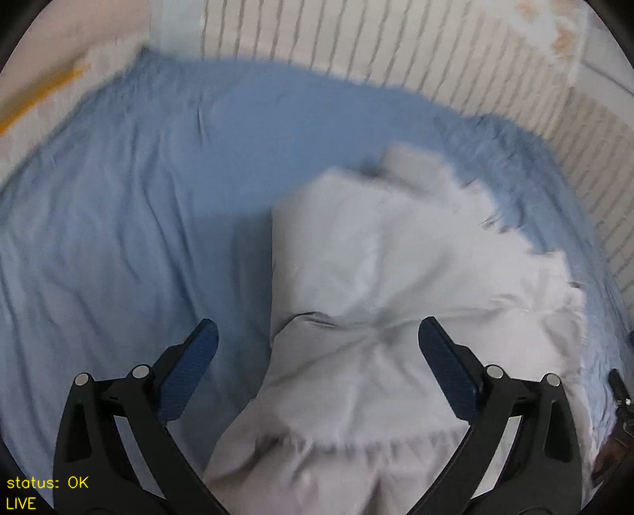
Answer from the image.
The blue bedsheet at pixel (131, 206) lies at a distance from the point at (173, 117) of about 238 millimetres.
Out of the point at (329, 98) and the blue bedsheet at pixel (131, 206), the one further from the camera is the point at (329, 98).
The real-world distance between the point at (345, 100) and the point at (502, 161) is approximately 474 millimetres.
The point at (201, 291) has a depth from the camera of 232 millimetres.
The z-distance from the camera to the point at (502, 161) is 507 millimetres.
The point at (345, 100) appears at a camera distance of 503 millimetres.
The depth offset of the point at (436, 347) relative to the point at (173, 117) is -283 millimetres.
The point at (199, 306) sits 224 millimetres from the camera.
